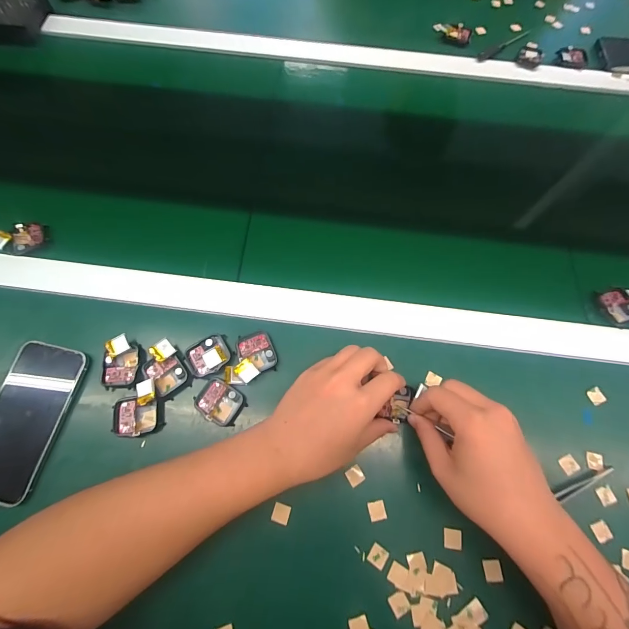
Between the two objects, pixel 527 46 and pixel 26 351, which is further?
pixel 527 46

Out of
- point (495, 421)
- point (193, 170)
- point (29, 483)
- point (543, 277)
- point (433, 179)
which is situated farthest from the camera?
point (433, 179)

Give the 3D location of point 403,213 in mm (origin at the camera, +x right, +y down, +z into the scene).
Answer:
(280, -322, 1067)

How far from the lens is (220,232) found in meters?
0.84

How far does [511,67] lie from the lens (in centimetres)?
54.3

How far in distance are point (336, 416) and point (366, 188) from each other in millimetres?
912

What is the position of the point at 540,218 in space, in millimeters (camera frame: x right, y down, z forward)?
(563, -242, 853)

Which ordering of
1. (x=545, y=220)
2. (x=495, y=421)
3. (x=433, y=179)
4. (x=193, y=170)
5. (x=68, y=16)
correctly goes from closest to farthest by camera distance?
(x=495, y=421) < (x=68, y=16) < (x=193, y=170) < (x=545, y=220) < (x=433, y=179)

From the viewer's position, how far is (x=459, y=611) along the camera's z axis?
12.23 inches

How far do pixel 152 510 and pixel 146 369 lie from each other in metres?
0.14

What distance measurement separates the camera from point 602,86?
549 millimetres

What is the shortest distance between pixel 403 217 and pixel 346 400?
91.6 centimetres

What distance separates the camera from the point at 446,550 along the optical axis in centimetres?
32.4

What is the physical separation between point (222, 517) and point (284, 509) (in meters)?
0.07

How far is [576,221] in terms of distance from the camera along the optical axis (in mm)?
826

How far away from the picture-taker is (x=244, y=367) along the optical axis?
1.141 ft

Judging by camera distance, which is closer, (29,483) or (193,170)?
(29,483)

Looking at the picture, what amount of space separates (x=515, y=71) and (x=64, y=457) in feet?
2.67

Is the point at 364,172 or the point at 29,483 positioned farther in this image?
the point at 364,172

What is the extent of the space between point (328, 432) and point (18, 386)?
323 millimetres

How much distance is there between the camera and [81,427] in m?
0.34

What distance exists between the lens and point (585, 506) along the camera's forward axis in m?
0.34

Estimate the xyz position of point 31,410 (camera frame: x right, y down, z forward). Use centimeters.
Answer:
(-28.6, 9.6, 33.8)
